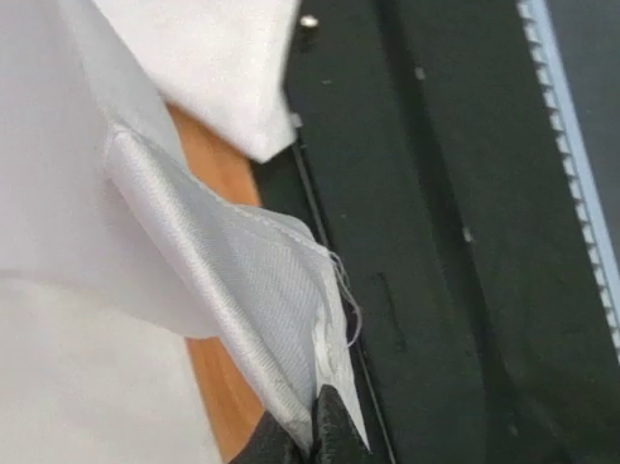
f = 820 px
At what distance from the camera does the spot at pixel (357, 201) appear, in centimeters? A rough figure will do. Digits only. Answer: 38
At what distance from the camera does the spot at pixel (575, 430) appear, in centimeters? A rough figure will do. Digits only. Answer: 39
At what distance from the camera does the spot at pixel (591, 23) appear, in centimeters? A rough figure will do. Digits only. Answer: 39
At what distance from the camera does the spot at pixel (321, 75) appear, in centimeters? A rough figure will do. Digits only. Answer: 38
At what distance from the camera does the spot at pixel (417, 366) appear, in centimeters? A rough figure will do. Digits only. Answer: 38
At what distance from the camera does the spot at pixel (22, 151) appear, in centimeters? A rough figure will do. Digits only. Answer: 36
